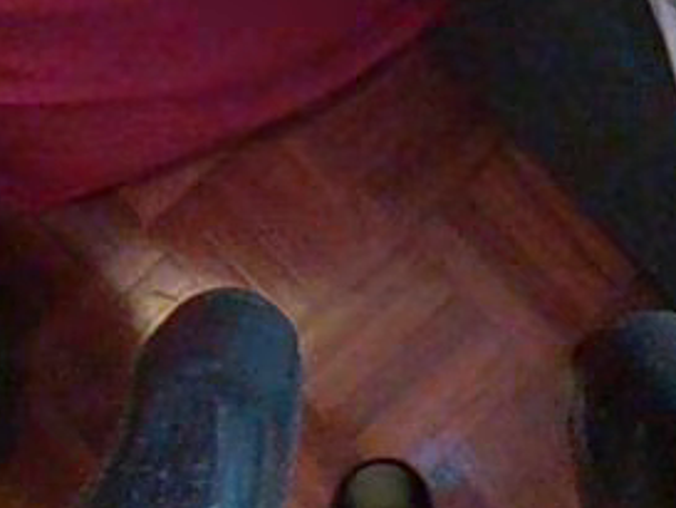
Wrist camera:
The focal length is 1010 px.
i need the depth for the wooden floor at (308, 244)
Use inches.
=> 26.5 inches.
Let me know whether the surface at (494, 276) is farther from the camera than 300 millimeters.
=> Yes.
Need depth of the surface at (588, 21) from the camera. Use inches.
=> 18.5 inches.
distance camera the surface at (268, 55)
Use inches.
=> 22.9 inches.
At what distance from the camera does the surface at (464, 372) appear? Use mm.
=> 663 millimeters.
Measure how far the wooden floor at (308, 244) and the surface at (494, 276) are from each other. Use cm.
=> 12.7 centimeters.
